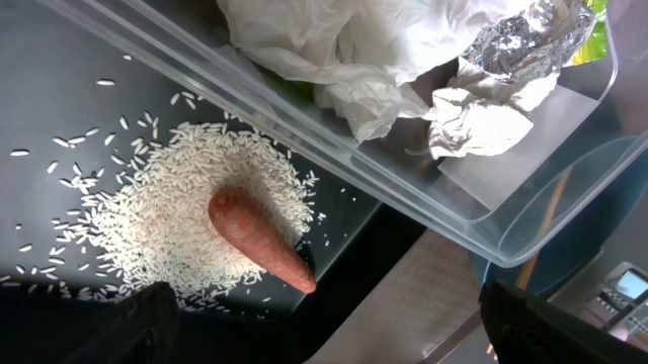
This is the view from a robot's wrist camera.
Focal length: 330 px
Which one is more distant from the lens: pixel [558, 290] or pixel [9, 145]?
[1] pixel [9, 145]
[2] pixel [558, 290]
[2]
How much farther off is pixel [613, 268] than pixel [512, 64]?
[1] 274 millimeters
[2] 171 millimeters
[1]
I wonder if pixel [520, 305] is further away from the camera than pixel [51, 226].
[1] No
[2] Yes
[1]
how far away is pixel [536, 53] from the camera in this shot
[1] 146 millimeters
[2] 243 millimeters
[1]
